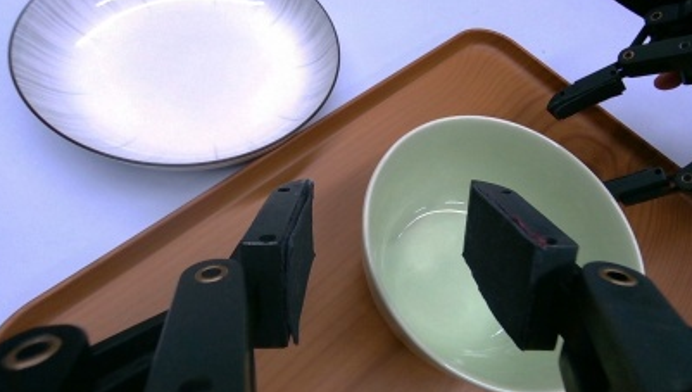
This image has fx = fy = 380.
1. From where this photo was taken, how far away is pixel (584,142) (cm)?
about 27.5 centimeters
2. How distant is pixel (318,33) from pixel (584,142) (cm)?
about 21.1 centimeters
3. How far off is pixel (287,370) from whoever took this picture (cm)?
about 17.7 centimeters
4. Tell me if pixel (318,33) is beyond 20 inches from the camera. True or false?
false
